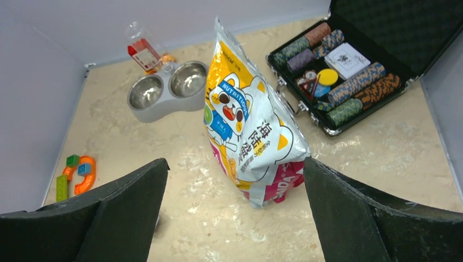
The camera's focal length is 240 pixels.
(1) How far must the end effector move forward until its tips are level with the bag at (259,146), in inches?
Solution: 6.5 inches
(2) What's the left-right separation from the fingertips to the bag at (259,146), in inches?
Solution: 1.6 inches right
